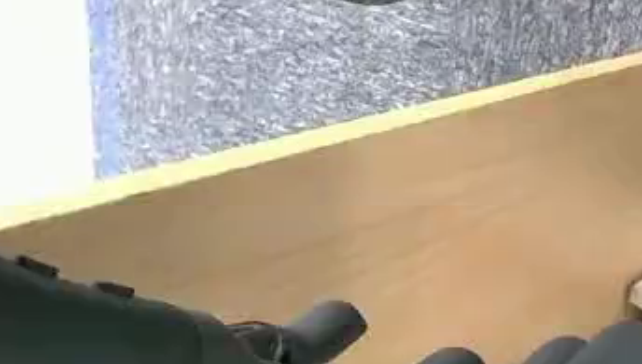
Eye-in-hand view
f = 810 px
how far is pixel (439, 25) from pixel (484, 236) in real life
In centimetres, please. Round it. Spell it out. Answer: forty-six centimetres
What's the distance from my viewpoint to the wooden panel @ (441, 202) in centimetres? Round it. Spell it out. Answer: thirty-eight centimetres
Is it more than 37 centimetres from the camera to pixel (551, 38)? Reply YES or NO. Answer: YES
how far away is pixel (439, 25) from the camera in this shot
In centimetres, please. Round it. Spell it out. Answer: eighty-four centimetres
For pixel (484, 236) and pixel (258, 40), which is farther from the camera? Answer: pixel (258, 40)
